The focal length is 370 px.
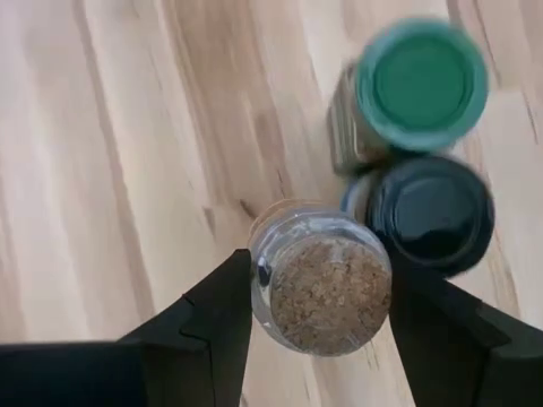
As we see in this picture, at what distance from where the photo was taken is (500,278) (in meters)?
0.221

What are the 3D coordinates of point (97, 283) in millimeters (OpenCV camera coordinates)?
(-109, 50, 235)

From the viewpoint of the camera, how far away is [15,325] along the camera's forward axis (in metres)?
0.238

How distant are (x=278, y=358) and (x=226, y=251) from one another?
0.245ft

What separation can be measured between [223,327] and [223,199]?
0.546 ft

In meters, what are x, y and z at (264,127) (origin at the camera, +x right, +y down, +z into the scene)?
(-0.004, -0.048, 0.230)

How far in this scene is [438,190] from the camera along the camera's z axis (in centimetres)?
12.1

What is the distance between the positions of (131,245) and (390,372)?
0.180 metres

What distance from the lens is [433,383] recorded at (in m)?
0.075

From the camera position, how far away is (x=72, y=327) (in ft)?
0.773

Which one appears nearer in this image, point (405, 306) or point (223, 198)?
point (405, 306)

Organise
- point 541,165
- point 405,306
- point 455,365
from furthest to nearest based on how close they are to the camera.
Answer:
point 541,165, point 405,306, point 455,365

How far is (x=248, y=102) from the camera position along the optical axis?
0.231 m

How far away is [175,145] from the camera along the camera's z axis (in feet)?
0.764

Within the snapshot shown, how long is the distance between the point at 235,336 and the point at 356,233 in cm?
4.0

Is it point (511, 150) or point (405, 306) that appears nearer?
point (405, 306)

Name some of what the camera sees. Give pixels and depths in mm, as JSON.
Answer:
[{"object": "green lid", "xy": [421, 81], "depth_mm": 121}, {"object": "dark lid", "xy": [429, 213], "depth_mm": 121}]

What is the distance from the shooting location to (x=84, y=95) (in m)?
0.236
